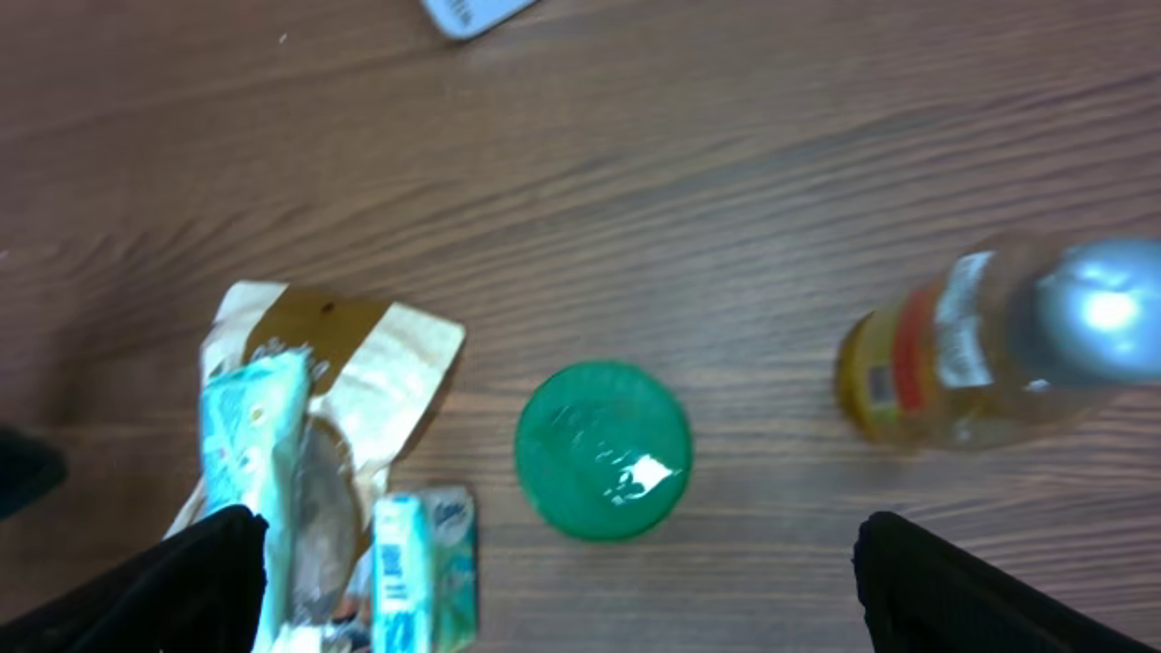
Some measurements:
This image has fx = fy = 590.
Q1. Next, the distance between the translucent yellow bottle seen at (1005, 350) and the green lid seen at (603, 432). I need it in inches.
A1. 4.8 inches.

Q2. Before the grasp: does the green lid fit within a 1 inch grip aperture? Reply YES or NO.
A2. NO.

Q3. Of the translucent yellow bottle and the green lid, which sits deeper in the scene?
A3. The green lid.

